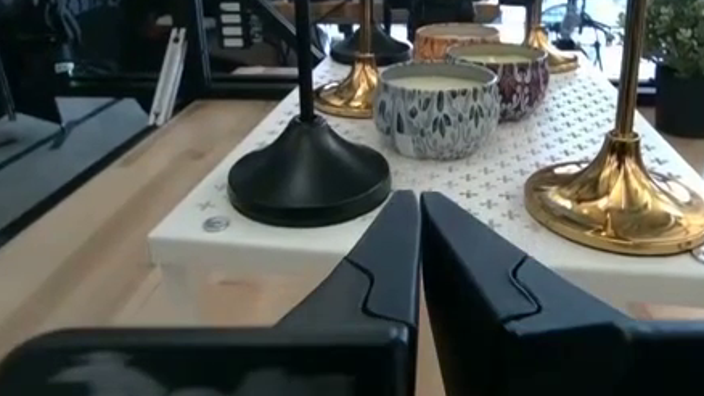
quick one: does the round patterned candle jar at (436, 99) move right or left to get to the black holder at (307, 182)? -> Left
Determine whether the round patterned candle jar is down or up from the black holder at (307, 182) in the image. -> Up
Regarding the picture, is the brass holder at (611, 205) down or up from the round patterned candle jar? -> Down
To get the round patterned candle jar over to the brass holder at (611, 205), would it have to go right or left in the image? -> Right
Quick one: the round patterned candle jar wider than 130 mm? -> No
